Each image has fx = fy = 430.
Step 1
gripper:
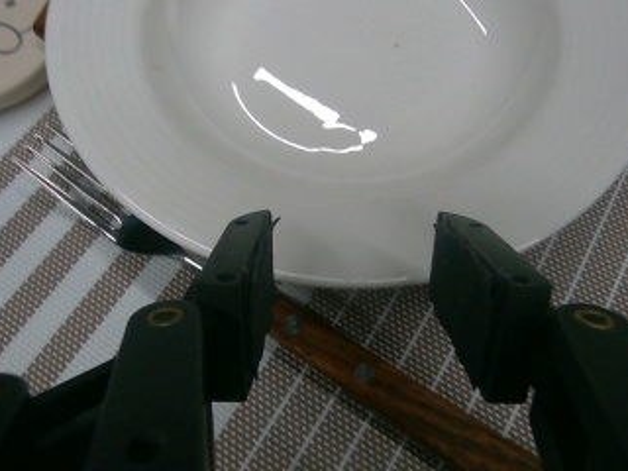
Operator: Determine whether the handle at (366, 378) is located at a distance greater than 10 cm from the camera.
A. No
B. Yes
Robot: B
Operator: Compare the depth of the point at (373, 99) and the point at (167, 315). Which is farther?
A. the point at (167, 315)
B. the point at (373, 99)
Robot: B
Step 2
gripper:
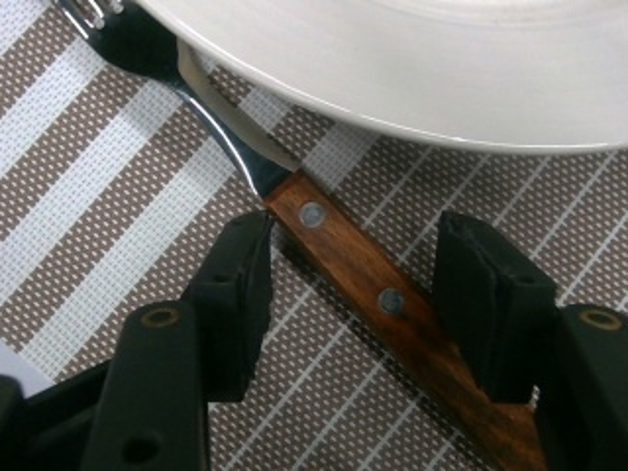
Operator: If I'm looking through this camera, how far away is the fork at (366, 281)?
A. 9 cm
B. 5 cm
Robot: A
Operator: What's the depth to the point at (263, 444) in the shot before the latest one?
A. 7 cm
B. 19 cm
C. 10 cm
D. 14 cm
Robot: D
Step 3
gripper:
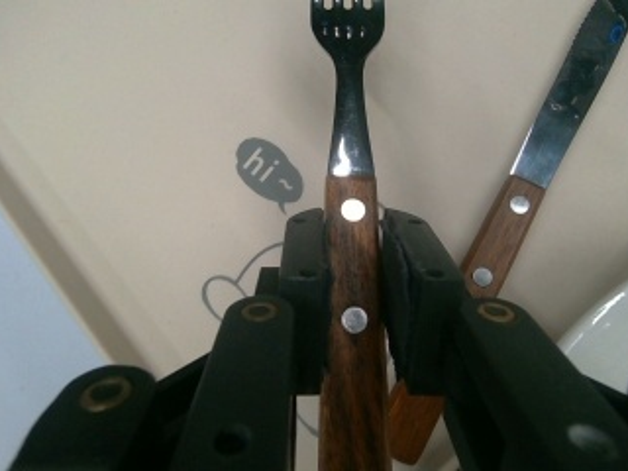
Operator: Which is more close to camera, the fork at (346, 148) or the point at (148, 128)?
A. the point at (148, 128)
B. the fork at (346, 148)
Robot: B
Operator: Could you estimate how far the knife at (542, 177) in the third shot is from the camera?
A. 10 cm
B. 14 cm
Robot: B
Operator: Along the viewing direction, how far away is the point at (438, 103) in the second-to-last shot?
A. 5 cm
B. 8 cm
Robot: B
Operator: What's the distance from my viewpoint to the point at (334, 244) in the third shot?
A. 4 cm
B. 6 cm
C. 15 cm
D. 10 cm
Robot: D
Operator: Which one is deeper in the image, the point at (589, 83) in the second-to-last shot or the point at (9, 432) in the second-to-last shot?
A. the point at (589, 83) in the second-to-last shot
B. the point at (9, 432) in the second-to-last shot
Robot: A
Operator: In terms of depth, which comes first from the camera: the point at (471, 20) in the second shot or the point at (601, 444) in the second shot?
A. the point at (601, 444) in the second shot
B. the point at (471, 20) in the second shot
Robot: A
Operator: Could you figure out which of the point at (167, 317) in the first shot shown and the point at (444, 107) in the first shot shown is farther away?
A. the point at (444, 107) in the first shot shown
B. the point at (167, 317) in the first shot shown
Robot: A
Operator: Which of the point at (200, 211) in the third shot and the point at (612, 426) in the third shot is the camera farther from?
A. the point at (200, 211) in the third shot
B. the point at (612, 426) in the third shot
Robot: A
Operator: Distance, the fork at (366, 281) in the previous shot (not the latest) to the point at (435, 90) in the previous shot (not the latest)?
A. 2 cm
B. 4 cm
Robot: B
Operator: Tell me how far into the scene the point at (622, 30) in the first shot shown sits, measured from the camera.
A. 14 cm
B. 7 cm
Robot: A
